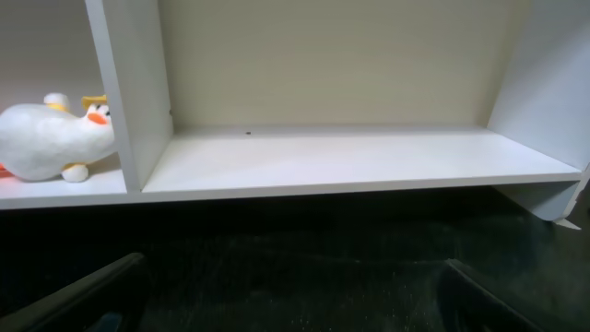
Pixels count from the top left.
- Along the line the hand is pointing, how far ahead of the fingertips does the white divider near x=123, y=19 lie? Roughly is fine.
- It's 9 in.
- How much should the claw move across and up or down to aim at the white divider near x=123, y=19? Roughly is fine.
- Just 6 in to the left and 3 in up.
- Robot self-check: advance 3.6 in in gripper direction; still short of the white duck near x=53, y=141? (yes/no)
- Yes.
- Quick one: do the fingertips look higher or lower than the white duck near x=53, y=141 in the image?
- In the image, the fingertips appear lower than the white duck near x=53, y=141.
